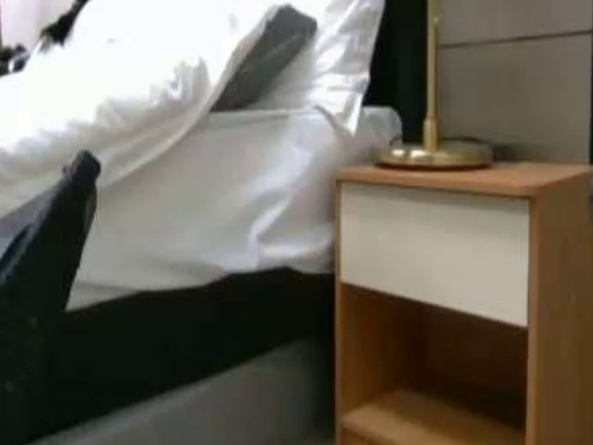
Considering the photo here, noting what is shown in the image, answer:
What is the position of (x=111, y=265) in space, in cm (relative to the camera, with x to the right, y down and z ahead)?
(-25.5, 4.5, 80.3)

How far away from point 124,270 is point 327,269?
41.5 cm

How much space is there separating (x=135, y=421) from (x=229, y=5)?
1.731 ft

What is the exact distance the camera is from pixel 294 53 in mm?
1163

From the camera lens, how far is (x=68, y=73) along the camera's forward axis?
77.0 cm

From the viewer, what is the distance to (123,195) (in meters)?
0.803

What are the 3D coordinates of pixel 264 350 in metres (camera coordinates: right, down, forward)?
(-0.058, 0.174, 1.052)

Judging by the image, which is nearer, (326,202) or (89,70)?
(89,70)

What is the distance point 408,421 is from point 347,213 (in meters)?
0.314

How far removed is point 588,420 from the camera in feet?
3.336

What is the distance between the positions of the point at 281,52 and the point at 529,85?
48.2 cm

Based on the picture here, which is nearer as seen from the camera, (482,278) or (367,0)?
(482,278)

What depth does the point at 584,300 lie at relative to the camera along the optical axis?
37.84 inches

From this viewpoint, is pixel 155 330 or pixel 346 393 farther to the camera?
pixel 346 393

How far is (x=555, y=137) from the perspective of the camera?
42.16 inches

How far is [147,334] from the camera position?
876mm

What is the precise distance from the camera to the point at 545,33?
1.065m

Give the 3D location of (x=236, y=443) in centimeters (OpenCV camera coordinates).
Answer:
(-10.6, 28.9, 101.9)

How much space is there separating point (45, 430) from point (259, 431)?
15.70 inches

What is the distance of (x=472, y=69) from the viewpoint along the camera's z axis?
3.870ft

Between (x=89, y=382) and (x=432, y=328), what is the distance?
745 mm
